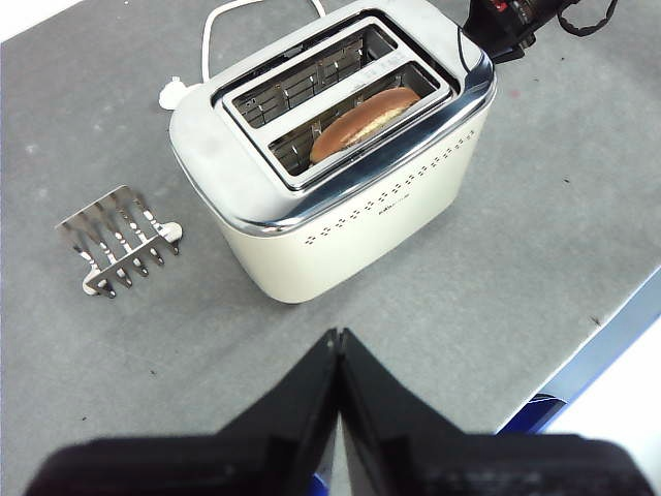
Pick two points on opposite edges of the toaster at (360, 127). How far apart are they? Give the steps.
Actual span ≈ 24.5 cm
Opposite edges: (216, 216), (483, 53)
Span in the image = √((483 − 216)² + (216 − 53)²) = 313 px
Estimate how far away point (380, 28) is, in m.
0.393
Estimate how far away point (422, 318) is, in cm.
47.0
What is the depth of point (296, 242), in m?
0.337
